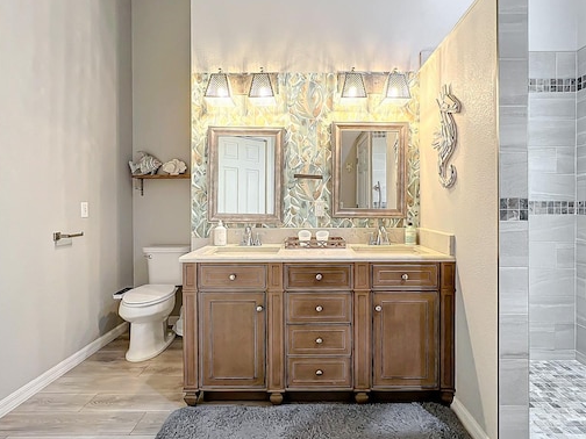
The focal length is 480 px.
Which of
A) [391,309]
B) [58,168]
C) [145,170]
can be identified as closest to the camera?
[391,309]

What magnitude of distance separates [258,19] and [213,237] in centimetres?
159

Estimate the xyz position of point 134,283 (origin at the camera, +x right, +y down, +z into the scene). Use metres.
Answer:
(-1.45, 0.59, 4.41)

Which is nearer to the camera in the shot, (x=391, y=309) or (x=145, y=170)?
(x=391, y=309)

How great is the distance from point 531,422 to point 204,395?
5.99 feet

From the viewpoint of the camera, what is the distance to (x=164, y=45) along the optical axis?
4338 millimetres

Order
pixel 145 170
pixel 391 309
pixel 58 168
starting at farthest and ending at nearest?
pixel 145 170 > pixel 58 168 > pixel 391 309

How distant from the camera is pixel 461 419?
2503 mm

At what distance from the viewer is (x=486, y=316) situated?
7.22 feet

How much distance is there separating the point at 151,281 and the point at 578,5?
390 centimetres

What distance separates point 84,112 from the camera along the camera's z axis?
11.6ft

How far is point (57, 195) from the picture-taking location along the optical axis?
126 inches

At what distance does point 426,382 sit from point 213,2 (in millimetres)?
2881

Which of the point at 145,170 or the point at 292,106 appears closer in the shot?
the point at 292,106

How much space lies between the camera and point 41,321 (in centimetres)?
302

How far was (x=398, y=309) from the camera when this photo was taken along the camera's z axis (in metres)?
2.71

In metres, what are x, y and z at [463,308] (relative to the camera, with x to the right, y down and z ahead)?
(0.92, 0.48, 2.54)

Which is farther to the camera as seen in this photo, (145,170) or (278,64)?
(145,170)

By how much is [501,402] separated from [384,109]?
209 centimetres

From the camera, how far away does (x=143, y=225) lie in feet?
14.4

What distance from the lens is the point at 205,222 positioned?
3.44 meters

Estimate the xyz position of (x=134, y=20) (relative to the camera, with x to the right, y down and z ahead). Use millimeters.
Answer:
(-1453, -1830, 4365)

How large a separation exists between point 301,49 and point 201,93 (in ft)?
2.57
